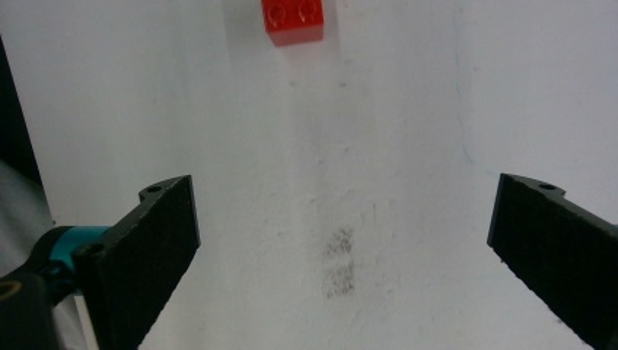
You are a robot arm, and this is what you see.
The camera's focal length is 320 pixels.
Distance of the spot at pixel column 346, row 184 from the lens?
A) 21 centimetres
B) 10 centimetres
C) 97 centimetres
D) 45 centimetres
A)
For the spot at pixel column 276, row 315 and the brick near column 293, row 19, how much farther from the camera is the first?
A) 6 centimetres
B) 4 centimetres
A)
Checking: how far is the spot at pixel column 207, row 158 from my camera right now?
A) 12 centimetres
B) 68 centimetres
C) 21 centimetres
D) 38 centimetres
C)
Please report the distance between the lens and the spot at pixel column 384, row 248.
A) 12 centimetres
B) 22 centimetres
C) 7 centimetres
B)
